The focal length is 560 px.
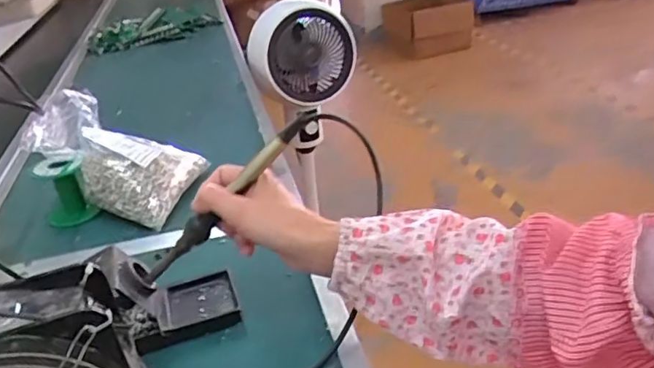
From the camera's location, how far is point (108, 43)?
1387 mm

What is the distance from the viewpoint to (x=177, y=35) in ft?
4.741

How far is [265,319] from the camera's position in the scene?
1.665 feet

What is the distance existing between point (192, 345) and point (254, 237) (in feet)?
0.404

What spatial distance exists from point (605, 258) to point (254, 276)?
31.1cm

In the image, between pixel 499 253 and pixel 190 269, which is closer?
pixel 499 253

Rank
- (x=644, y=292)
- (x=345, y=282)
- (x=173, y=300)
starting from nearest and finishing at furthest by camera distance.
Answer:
(x=644, y=292) < (x=345, y=282) < (x=173, y=300)

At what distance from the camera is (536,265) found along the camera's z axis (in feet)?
1.286

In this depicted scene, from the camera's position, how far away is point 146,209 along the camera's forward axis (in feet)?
2.115

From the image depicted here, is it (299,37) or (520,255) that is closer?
(520,255)

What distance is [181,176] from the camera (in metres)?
0.696

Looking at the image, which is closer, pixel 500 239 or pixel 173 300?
pixel 500 239

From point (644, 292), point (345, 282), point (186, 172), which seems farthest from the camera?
point (186, 172)

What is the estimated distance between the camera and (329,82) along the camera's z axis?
53.45 inches

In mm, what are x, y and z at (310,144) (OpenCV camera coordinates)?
(-42, -105, 1487)

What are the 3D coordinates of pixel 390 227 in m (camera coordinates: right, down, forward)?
(0.048, 0.033, 0.428)

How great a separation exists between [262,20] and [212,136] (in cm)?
27.5

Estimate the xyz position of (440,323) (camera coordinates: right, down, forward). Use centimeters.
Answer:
(8.2, 10.0, 40.4)

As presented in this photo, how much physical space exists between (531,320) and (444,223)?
96 mm

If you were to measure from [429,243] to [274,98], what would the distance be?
94.9cm

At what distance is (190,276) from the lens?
0.553 m

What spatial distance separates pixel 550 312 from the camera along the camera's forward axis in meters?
0.389

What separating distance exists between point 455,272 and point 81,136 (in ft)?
1.560
